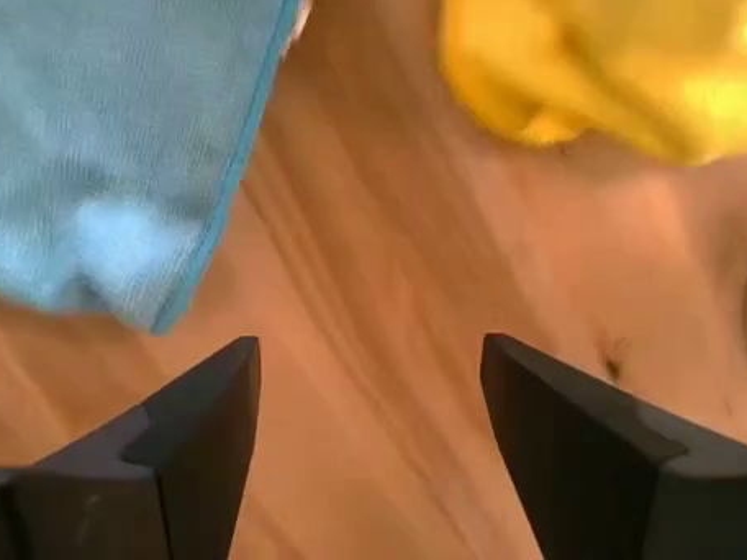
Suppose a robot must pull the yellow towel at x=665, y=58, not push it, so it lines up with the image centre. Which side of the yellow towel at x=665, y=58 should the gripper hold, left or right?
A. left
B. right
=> A
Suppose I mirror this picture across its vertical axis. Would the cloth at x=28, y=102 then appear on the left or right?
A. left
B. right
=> B
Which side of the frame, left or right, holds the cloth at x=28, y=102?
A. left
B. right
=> A
